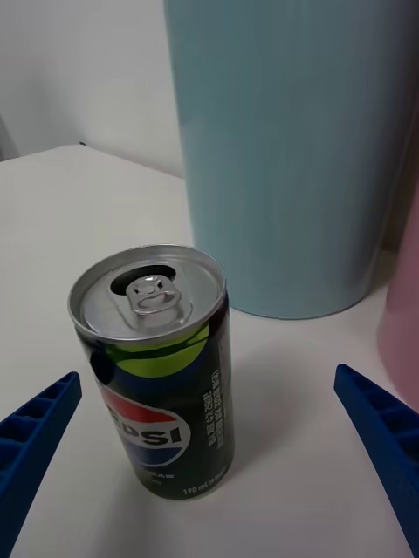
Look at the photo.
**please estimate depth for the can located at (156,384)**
About 10.4 centimeters.

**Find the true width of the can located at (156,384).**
About 4.8 centimeters.

